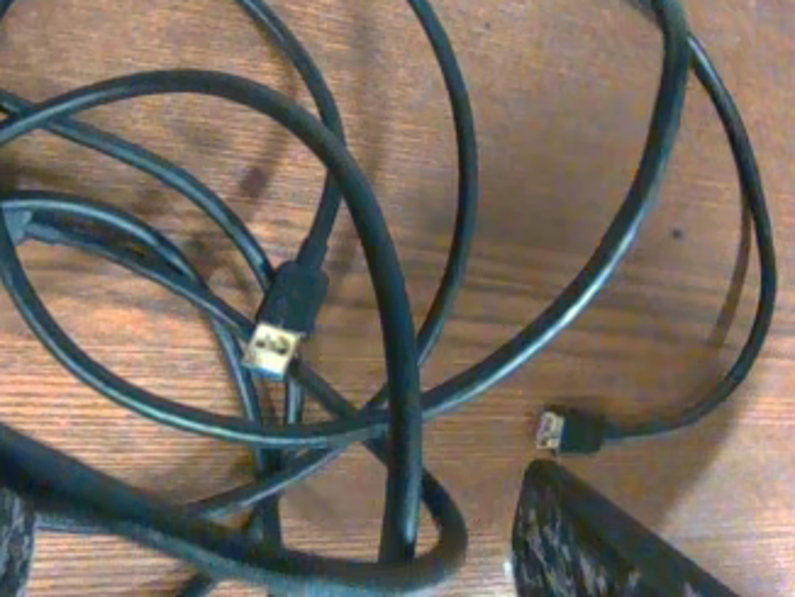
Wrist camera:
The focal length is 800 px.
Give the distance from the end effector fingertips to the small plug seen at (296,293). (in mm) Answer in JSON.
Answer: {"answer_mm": 131}
